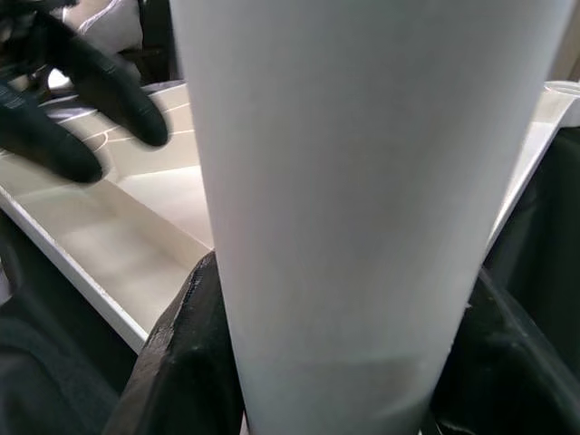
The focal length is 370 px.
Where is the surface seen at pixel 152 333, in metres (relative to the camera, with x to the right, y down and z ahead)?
(-0.024, 0.021, 0.063)

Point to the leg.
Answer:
(362, 181)

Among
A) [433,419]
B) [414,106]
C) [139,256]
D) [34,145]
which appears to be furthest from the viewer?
[139,256]

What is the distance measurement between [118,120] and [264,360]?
0.149m

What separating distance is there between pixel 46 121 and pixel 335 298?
4.81 inches

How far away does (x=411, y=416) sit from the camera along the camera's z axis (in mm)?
60

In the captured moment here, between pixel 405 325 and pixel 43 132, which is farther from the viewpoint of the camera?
pixel 43 132

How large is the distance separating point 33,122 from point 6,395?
0.097 meters

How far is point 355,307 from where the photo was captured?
5.1 cm

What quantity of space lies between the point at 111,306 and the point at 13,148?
0.069m

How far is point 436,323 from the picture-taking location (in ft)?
0.176

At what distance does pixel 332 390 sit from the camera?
5.5 cm

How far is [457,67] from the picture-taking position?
41 mm

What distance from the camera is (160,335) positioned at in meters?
0.061

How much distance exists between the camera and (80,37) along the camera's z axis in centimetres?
16.6

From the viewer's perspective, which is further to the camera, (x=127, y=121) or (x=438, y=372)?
(x=127, y=121)

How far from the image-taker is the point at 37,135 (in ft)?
0.394

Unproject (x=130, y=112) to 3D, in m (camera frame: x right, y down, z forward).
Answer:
(-0.071, -0.044, 0.161)
